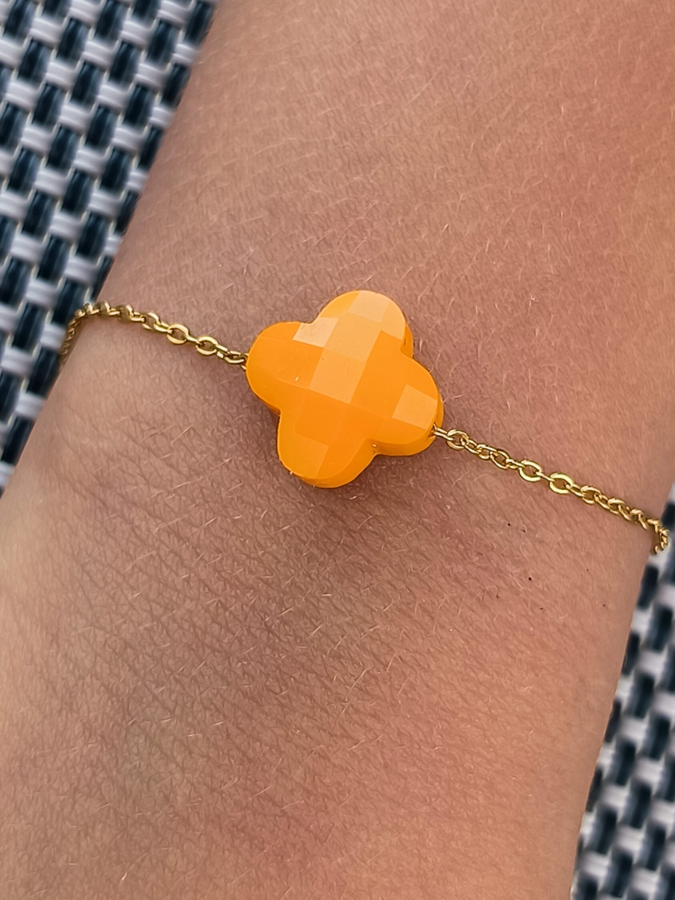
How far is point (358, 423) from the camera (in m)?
0.063
